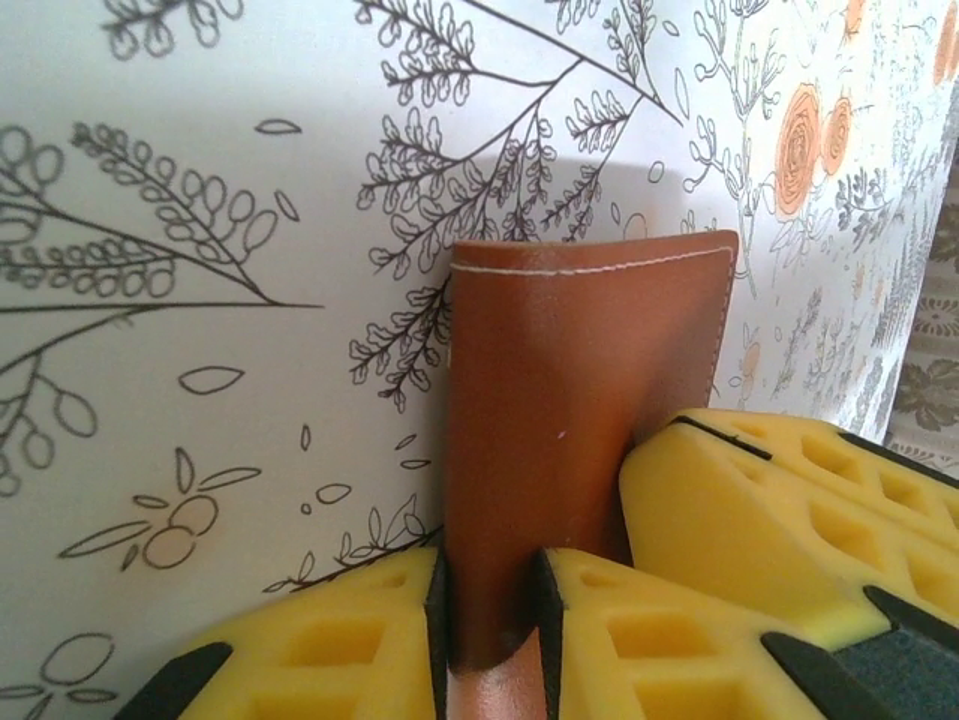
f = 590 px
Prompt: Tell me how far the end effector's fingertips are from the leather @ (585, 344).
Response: Distance is 0.040 m.

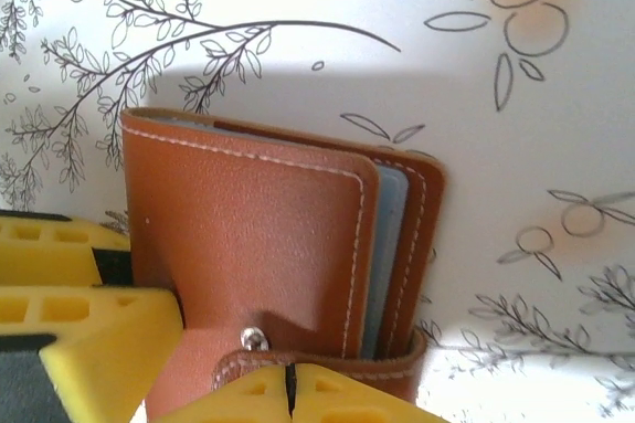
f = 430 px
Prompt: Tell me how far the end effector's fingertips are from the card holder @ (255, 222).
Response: Distance is 0.036 m.

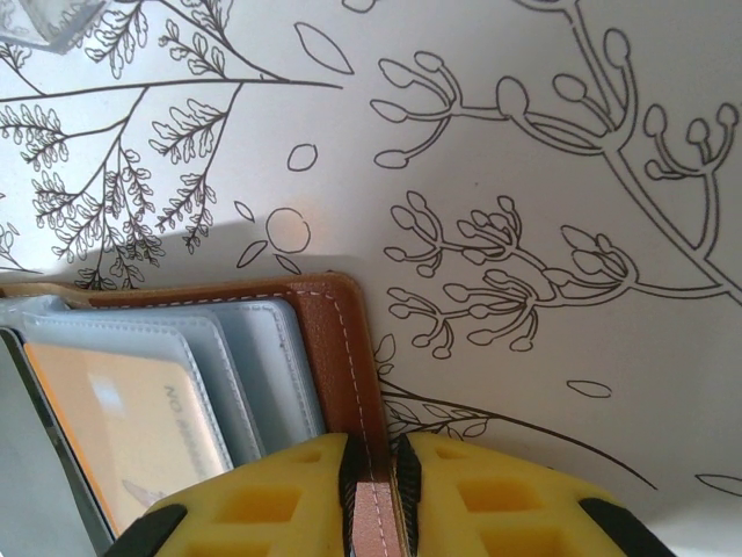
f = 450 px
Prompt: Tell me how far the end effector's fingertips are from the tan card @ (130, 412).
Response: Distance is 0.054 m.

